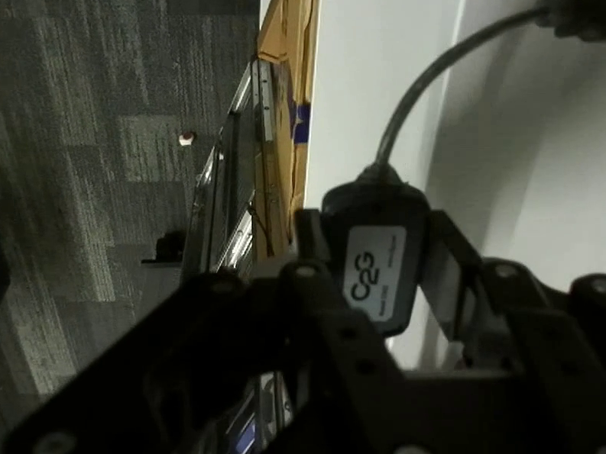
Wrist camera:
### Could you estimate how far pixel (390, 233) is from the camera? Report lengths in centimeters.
15.9

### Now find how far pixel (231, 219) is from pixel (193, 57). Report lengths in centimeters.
74.4

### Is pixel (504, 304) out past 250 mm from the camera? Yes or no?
No

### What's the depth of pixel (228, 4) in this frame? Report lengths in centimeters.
150.9

